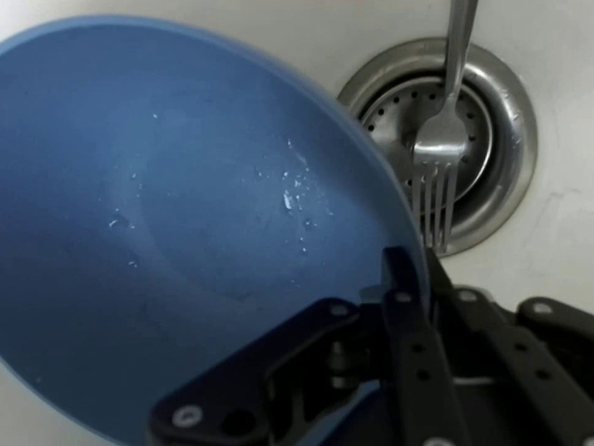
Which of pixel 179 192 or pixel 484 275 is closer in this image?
pixel 179 192

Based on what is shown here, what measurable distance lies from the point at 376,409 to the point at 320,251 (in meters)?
0.118

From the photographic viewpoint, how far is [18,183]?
17.6 cm

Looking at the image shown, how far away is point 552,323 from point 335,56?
0.506ft

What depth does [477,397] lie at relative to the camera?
0.088 meters

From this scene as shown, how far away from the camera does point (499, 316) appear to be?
0.376 ft

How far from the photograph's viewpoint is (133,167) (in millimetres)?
195

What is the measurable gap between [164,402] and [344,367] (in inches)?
1.95

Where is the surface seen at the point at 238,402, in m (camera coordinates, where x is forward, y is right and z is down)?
(0.089, -0.011, 0.035)

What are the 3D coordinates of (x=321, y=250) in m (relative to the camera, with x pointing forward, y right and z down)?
(0.203, 0.011, 0.012)

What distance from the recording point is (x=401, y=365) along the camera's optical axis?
90mm

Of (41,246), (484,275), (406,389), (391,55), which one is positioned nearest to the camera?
(406,389)

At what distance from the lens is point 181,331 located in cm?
22.0

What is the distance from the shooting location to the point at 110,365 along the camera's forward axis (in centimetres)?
20.4

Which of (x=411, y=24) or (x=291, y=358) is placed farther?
(x=411, y=24)

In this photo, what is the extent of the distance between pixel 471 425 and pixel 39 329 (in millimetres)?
176

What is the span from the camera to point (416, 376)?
0.086 meters

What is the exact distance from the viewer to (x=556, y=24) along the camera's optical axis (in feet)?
0.685

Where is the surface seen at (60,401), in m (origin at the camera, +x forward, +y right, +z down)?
(0.190, -0.095, 0.072)

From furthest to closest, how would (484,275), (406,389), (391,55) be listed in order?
(484,275) > (391,55) > (406,389)

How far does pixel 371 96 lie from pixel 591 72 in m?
0.108

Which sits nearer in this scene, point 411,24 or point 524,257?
point 411,24

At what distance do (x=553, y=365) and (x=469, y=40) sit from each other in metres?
0.172
